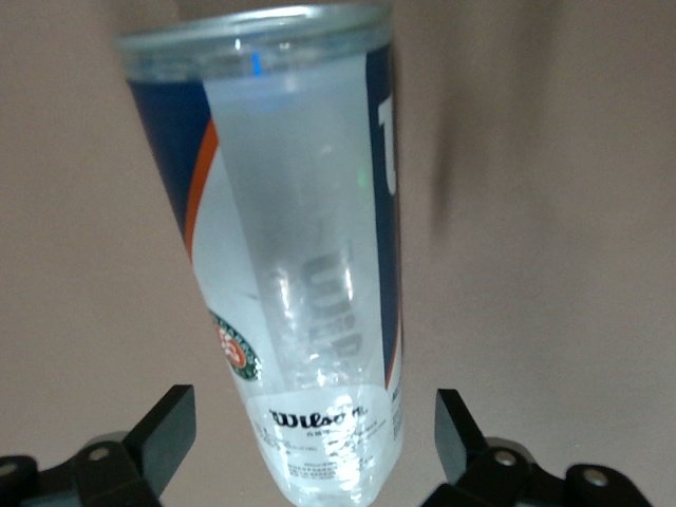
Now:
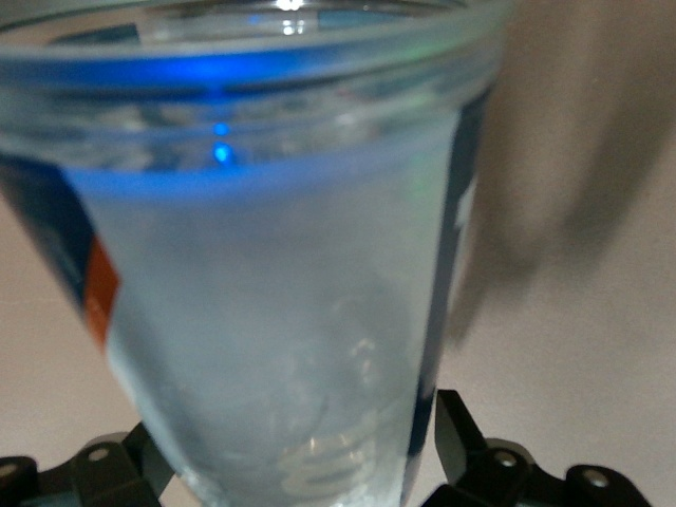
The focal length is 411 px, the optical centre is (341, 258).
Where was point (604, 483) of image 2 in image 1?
on the gripper
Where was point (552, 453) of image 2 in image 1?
[519, 376]
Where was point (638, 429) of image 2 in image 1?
[579, 340]
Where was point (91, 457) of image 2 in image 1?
on the gripper
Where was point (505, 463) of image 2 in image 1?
on the gripper
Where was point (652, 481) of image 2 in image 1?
[604, 393]
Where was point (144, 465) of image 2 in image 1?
on the gripper
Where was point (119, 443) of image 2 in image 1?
on the gripper
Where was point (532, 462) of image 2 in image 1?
on the gripper
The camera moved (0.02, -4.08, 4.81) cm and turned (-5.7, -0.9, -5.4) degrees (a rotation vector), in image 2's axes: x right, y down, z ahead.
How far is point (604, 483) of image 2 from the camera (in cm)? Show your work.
Same point in image 1: it moves with the camera, so can't triangulate
Depth by eye ≈ 9.2 cm
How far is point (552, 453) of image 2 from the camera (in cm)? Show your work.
Same point in image 1: (519, 376)
Lens distortion: small
Without the rotation = (519, 376) rotated by (5.7, 0.9, 5.4) degrees = (512, 350)
Shift in y = 350 − 453 = -103 px
Pixels from centre = 350 − 258 = 92 px
Depth = (focal length × move down − pixels from centre × move ahead) / shift = (411 × (-4.08) − 92 × 4.81) / (-103) = (-1676.88 − 442.52) / (-103) = -2119.4 / (-103) = 20.6 cm
